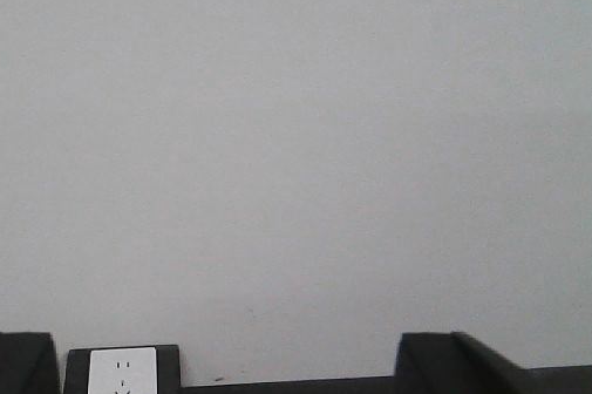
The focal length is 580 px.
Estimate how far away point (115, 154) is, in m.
0.71
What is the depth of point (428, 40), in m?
0.72
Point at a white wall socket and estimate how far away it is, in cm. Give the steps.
Location: (122, 385)
Endpoints: (88, 382), (156, 379)
Size in pixels = sqrt((156 - 88)^2 + (382 - 379)^2) = 68 px
Actual size ≈ 8.3 cm
Distance = focal length * actual size / size in pixels = 580 * 8.3 / 68 = 70.8 cm
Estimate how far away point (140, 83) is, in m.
0.69
